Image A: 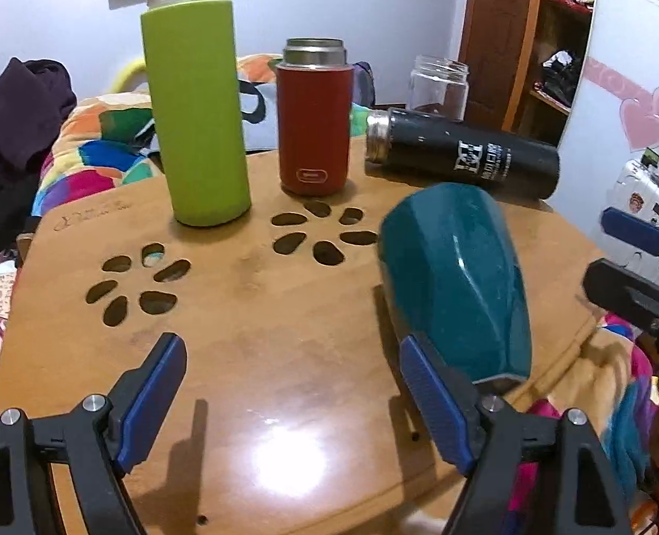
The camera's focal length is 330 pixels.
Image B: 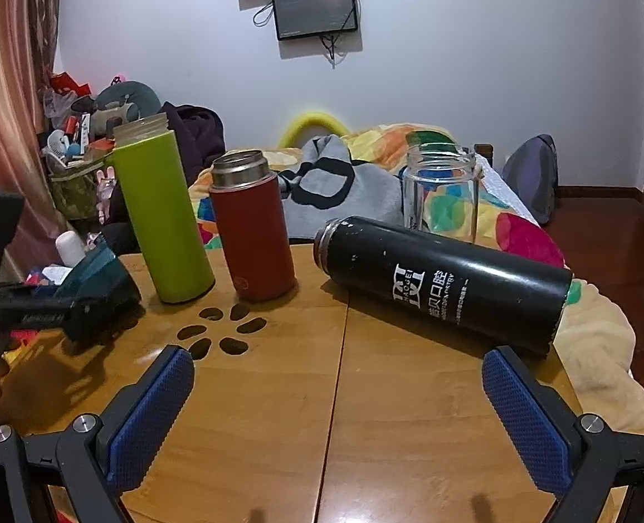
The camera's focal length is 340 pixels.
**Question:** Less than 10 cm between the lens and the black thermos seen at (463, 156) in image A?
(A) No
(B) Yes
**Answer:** (A)

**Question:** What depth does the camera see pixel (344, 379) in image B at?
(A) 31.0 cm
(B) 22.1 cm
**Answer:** (B)

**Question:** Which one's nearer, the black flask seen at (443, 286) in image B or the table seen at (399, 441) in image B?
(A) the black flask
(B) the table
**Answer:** (B)

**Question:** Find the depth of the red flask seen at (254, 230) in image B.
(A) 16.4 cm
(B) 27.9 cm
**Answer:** (B)

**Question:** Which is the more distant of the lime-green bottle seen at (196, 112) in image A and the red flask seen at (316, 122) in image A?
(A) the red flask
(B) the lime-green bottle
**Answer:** (A)

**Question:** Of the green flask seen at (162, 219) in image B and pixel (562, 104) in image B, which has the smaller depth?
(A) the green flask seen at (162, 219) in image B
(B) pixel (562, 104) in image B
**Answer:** (A)

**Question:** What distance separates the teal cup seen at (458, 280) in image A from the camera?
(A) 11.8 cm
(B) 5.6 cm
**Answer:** (A)

